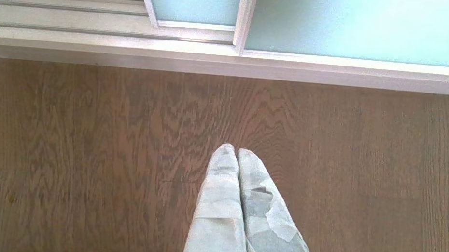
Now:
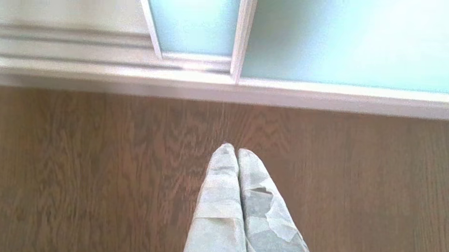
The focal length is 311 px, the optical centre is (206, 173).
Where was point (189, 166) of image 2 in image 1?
[188, 146]
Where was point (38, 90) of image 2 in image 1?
[24, 63]
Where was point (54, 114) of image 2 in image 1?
[43, 89]
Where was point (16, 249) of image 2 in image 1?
[10, 233]
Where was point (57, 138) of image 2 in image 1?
[47, 115]
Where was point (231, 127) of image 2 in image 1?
[234, 104]
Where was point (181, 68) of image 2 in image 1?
[180, 39]
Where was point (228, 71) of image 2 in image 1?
[230, 43]
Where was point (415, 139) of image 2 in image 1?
[429, 117]
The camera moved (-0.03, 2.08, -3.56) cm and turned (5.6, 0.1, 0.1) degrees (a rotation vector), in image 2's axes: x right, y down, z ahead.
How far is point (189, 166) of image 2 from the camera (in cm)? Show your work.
Match in image 1: (188, 146)
Lens distortion: small
Without the rotation = (188, 146) rotated by (-5.6, -0.1, -0.1) degrees = (188, 176)
Shift in y = 176 - 166 = 10 px
Pixels from centre = 176 - 173 = 3 px
Depth = (focal length * move down - pixels from centre * move ahead) / shift = (311 * 2.08 - 3 * (-3.56)) / 10 = (646.88 - (-10.68)) / 10 = 657.56 / 10 = 65.8 cm
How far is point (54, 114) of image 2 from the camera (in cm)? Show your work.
Match in image 1: (43, 89)
Lens distortion: small
Without the rotation = (43, 89) rotated by (-5.6, -0.1, -0.1) degrees = (46, 121)
Shift in x = 46 - 54 = -8 px, too small to triangulate
Depth by eye: about 67.6 cm
